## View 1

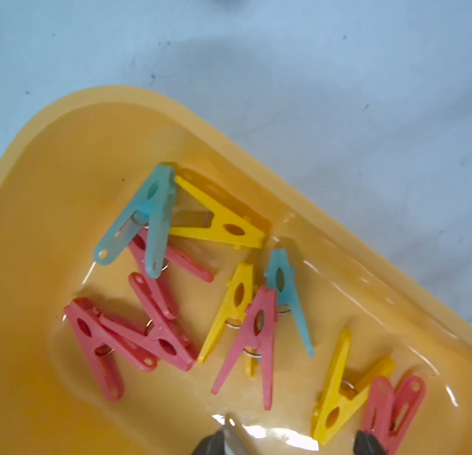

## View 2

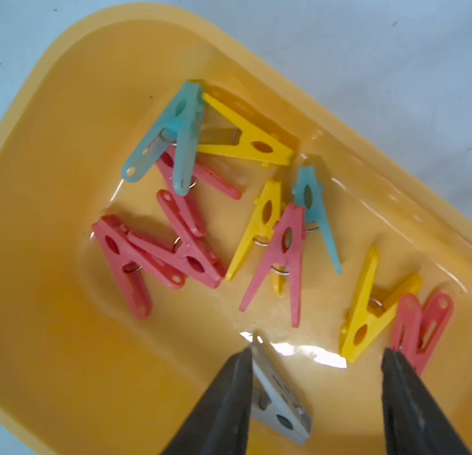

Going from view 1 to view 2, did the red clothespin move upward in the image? Yes.
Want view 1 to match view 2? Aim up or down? Down.
